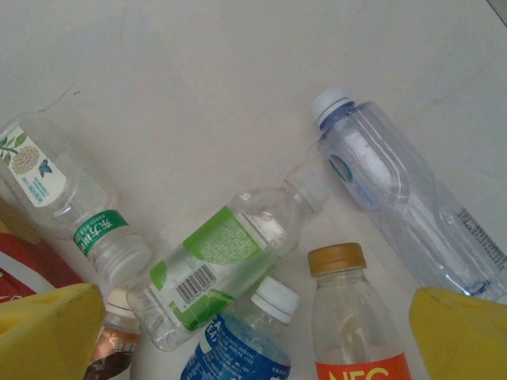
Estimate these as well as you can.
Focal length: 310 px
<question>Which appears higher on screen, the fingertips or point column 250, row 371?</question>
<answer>the fingertips</answer>
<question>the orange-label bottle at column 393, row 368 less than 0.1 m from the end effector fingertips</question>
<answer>no</answer>
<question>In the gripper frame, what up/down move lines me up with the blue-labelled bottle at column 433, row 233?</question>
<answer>0.044 m down</answer>
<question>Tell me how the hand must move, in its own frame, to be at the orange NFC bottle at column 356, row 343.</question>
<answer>0.063 m right, 0.099 m down and 0.060 m forward</answer>
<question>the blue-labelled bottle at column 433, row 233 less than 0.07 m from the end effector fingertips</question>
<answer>no</answer>
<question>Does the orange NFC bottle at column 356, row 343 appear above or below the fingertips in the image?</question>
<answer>below</answer>
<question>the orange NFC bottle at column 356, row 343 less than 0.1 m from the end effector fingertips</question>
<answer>no</answer>
